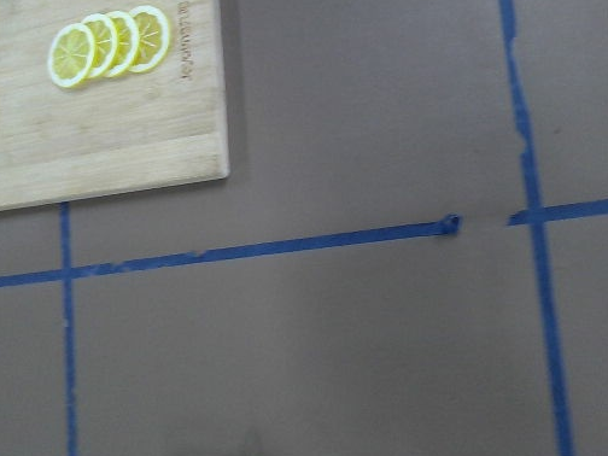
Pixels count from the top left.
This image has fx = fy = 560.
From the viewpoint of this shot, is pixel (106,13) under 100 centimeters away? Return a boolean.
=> true
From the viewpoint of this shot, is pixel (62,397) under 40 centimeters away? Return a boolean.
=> false
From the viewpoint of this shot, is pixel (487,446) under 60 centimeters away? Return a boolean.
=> true
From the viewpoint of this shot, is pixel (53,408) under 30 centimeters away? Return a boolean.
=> false
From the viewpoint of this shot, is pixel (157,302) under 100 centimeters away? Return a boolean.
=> true
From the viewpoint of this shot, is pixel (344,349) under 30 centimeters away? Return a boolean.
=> false
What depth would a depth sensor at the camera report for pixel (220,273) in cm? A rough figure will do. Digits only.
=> 46
